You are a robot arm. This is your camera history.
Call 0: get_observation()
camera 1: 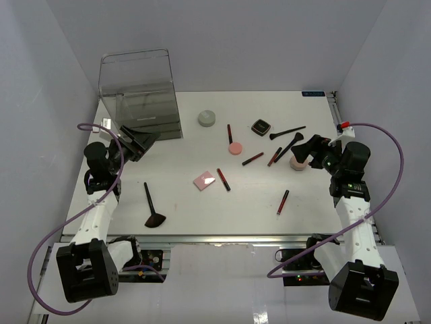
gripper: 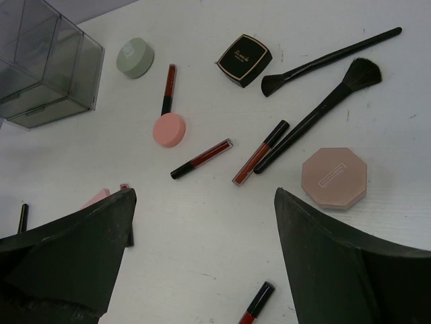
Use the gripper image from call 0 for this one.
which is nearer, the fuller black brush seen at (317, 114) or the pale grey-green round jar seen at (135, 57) The fuller black brush.
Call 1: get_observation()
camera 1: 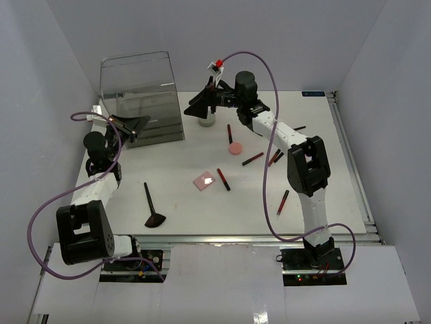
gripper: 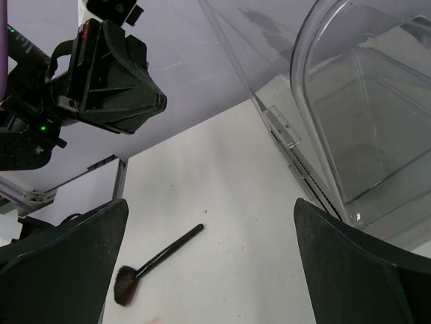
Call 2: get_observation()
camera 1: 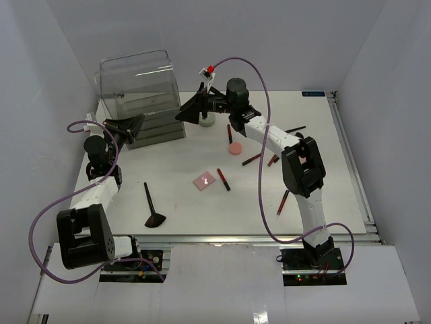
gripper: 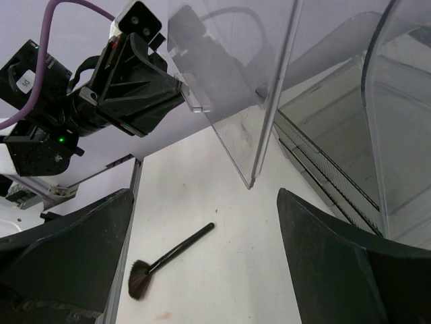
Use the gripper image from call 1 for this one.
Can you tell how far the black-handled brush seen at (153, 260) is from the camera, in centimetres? 49.1 cm.
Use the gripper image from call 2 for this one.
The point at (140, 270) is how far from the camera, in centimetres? 47.8 cm.
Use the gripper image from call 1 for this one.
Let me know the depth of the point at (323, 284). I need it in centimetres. 10.6 cm.
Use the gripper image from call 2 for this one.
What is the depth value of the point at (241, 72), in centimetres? 13.6 cm.
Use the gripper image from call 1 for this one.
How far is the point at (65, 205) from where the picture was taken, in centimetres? 75.9 cm.
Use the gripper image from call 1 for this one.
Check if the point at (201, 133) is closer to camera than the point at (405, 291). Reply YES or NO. NO.
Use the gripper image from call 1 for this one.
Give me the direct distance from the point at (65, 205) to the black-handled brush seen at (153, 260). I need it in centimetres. 39.4 cm.
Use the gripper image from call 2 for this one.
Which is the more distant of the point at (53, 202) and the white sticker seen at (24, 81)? The point at (53, 202).
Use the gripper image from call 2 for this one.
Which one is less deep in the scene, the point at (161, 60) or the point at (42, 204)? The point at (161, 60).
